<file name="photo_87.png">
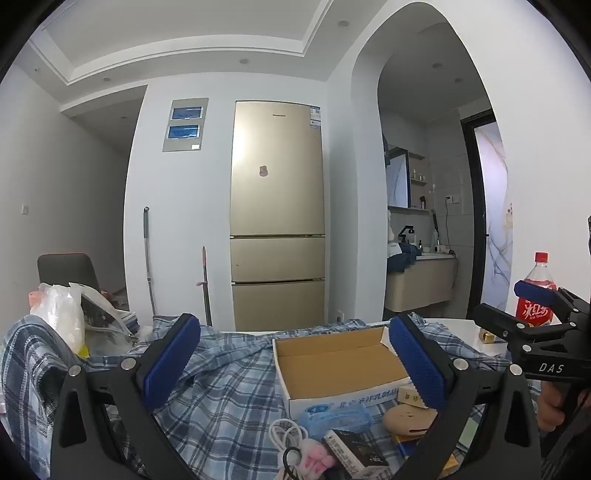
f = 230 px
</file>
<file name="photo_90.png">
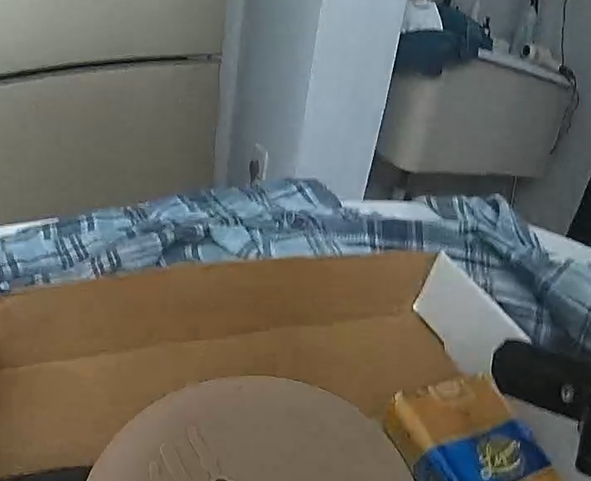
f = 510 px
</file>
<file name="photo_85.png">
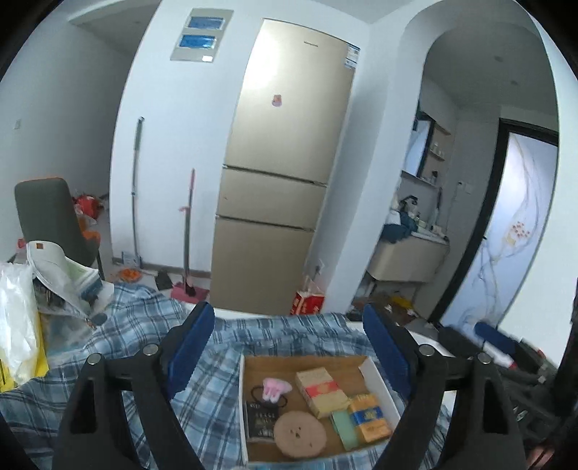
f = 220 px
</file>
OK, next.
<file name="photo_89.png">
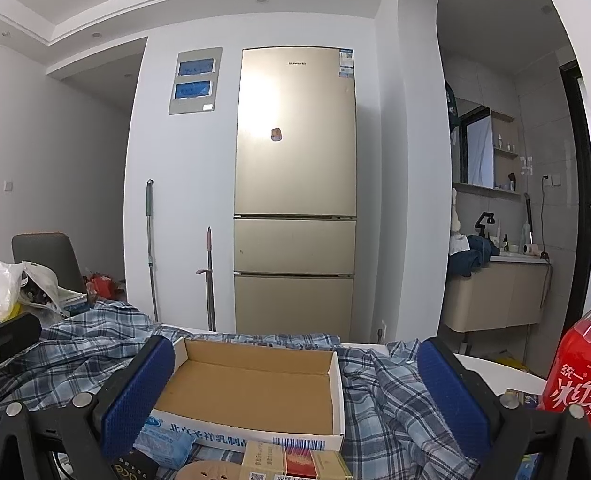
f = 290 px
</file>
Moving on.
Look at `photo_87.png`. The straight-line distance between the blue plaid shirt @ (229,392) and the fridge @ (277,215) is 1.01 m.
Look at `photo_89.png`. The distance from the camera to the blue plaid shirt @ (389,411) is 0.28 m.
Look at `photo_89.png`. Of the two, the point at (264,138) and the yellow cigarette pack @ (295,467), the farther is the point at (264,138).
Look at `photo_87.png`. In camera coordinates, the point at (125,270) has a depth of 1.44 m.
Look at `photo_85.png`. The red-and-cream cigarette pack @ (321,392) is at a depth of 0.29 m.
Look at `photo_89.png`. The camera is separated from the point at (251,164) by 1.20 m.
